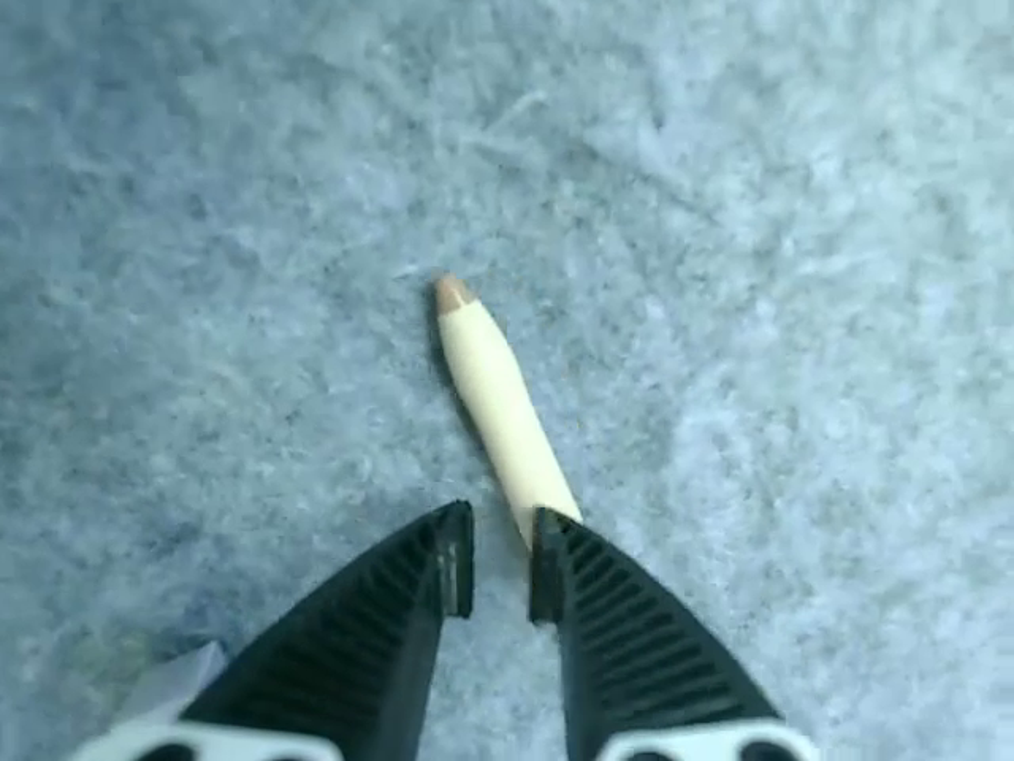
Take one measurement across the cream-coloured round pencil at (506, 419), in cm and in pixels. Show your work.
Real size ≈ 4.4 cm
Edge pixels: (443, 278), (546, 507)
Size in pixels = √((546 - 443)² + (507 - 278)²) = 251 px
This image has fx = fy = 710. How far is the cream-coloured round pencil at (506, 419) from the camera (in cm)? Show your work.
Depth = focal length · real size / size in pixels = 710 · 4.4 / 251 = 12.4 cm
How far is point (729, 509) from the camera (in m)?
0.135
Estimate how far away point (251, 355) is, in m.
0.121
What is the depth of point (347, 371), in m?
0.123
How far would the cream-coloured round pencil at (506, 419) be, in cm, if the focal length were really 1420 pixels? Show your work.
Depth = focal length · real size / size in pixels = 1420 · 4.4 / 251 = 24.9 cm
